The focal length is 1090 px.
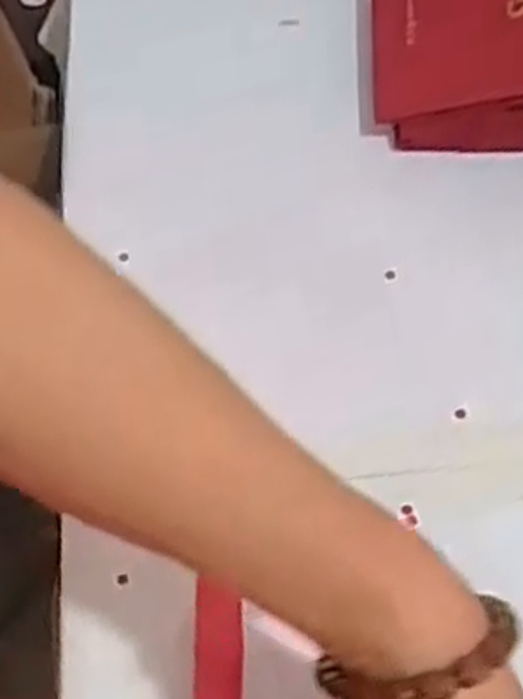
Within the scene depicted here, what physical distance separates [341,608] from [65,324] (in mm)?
97

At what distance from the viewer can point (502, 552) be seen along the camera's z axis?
48.0 centimetres

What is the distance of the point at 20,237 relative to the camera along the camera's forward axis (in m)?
0.26

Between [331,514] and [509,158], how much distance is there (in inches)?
15.28

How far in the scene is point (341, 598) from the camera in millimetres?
267

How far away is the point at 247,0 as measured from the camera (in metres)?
0.67

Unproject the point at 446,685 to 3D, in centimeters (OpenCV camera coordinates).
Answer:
(4.5, 8.0, 25.4)

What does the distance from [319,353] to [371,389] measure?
0.04m

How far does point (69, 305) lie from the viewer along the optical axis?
0.26 meters

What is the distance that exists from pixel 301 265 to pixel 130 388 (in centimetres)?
35.0

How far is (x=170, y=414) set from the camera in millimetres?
261

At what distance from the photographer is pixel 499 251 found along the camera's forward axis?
589 millimetres

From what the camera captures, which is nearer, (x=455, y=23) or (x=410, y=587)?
(x=410, y=587)

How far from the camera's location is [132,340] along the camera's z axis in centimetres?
25.8

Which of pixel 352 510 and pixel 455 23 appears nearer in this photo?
pixel 352 510

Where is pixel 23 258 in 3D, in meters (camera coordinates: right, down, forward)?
(-0.055, -0.020, 0.255)

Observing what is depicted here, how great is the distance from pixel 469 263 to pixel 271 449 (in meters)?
0.34

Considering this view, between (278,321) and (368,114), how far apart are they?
0.398 feet

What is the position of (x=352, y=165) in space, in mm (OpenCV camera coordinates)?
(49, -98, 613)

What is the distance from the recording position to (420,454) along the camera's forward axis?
1.667ft
